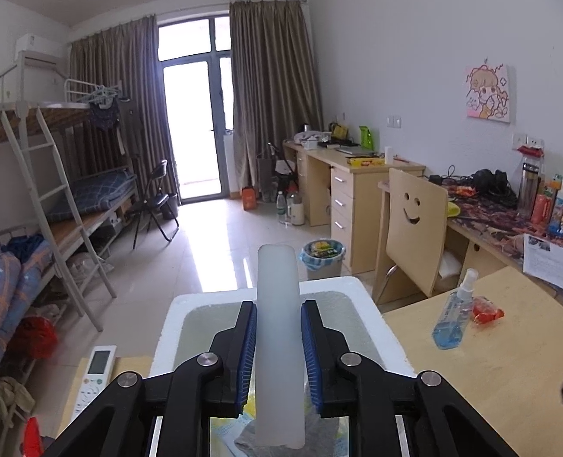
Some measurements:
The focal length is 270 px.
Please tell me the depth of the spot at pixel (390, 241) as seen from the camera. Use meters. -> 1.136 meters
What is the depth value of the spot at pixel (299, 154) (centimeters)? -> 262.2 centimeters
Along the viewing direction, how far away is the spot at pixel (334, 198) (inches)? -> 72.8 inches
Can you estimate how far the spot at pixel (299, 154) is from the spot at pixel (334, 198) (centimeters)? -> 95.9 centimeters
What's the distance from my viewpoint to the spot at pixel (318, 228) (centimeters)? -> 254.4 centimeters
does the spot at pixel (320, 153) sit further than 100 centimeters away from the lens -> yep
